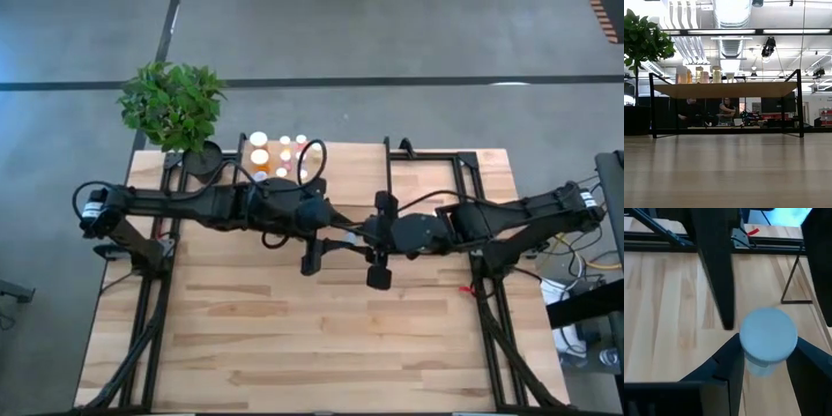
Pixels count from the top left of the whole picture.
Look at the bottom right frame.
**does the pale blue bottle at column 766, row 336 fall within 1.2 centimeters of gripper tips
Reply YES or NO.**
NO

